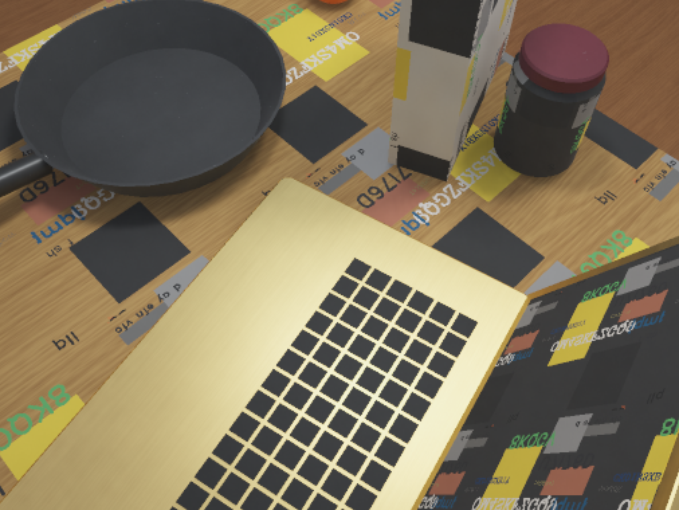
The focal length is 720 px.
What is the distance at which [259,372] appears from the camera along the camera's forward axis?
52.9 centimetres

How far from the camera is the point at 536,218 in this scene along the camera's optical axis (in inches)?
24.36

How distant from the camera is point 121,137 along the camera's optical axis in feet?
2.18

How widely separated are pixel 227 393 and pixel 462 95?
0.936 feet

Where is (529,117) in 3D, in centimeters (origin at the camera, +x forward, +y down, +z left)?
(58.4, -11.3, -15.6)

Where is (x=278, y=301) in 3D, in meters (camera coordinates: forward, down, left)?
(0.561, 0.036, 0.047)

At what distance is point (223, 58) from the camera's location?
2.373 ft

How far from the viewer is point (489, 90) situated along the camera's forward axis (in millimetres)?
704

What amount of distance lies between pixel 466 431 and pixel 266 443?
5.39 inches

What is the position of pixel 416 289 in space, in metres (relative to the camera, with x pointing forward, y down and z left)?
(0.566, 0.027, -0.061)

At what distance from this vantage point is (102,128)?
0.67m

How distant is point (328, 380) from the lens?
0.52m

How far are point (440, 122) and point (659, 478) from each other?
1.150ft

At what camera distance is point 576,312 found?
473 millimetres

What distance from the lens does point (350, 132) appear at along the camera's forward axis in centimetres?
67.4

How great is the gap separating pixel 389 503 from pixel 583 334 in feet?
0.55
